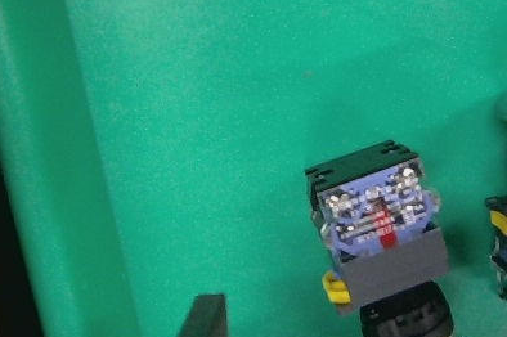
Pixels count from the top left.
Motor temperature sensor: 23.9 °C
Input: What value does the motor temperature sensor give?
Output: The motor temperature sensor reads 23.9 °C.
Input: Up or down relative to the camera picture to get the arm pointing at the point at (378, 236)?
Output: Up.
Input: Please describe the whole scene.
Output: A small device with a black body, a blue section with clear plastic and metal screws, and a yellow tab lies on a smooth green surface. Part of a black and yellow object shows at the right edge, and a blurry dark shape sticks up at the bottom. The green surface has a raised side along the left.
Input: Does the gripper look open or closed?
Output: Can't tell from this view.
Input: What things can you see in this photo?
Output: There is a black, blue and grey device with a yellow tab and a red mark, part of a black and yellow object at the right edge, a blurry dark shape at the bottom, and a green surface with a raised side.
